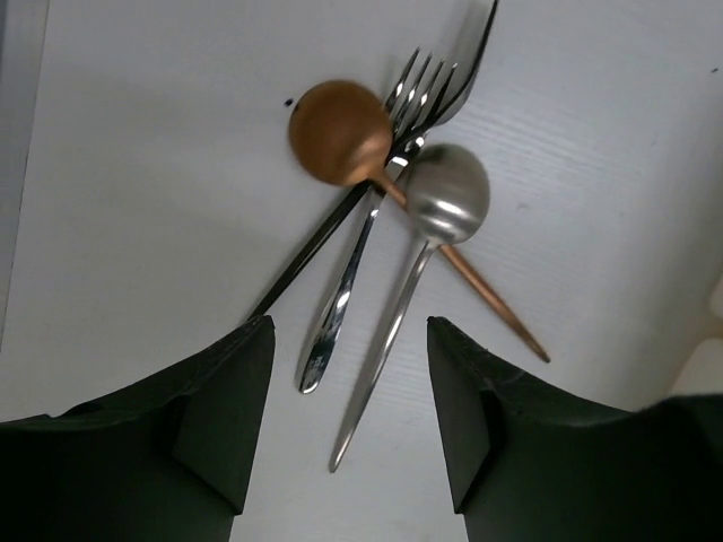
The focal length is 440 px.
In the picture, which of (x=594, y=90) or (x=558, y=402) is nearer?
(x=558, y=402)

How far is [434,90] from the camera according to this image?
22.0 cm

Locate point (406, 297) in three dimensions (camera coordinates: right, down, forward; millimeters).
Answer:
(24, 11, 252)

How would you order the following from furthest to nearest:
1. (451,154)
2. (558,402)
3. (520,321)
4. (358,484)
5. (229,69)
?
(358,484) > (520,321) > (451,154) > (229,69) > (558,402)

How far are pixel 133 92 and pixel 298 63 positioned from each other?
7.9 centimetres

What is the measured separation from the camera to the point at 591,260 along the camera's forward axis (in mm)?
260

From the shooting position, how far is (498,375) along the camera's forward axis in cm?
9.2

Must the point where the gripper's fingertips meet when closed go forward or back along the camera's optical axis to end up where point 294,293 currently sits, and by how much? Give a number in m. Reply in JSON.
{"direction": "forward", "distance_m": 0.095}

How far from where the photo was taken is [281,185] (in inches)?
8.92

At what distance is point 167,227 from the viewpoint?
22.6 cm

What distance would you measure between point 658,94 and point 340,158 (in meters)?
0.18

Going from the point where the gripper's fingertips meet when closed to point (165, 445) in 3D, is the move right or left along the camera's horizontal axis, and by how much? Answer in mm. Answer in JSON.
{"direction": "left", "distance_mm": 26}

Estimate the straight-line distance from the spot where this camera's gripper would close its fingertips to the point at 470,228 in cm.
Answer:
11.2

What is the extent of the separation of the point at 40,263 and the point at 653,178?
33.6cm

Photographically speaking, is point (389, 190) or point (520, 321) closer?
point (389, 190)

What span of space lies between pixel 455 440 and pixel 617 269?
211 millimetres

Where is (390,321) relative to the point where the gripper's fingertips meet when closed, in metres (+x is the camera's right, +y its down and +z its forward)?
(0.021, 0.009, 0.108)

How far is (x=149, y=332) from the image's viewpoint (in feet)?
0.80

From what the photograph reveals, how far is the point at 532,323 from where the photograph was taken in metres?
0.27

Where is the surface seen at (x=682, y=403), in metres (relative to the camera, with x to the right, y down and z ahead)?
(0.025, 0.010, 0.034)

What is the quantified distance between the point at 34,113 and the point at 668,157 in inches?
12.92

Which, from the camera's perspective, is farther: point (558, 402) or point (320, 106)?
point (320, 106)

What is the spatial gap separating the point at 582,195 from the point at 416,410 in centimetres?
16.1

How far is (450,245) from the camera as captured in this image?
0.795ft

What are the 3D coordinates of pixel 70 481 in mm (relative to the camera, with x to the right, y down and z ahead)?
(-36, 25, 53)

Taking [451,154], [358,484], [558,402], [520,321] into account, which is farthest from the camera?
[358,484]

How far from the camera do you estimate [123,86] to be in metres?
0.20
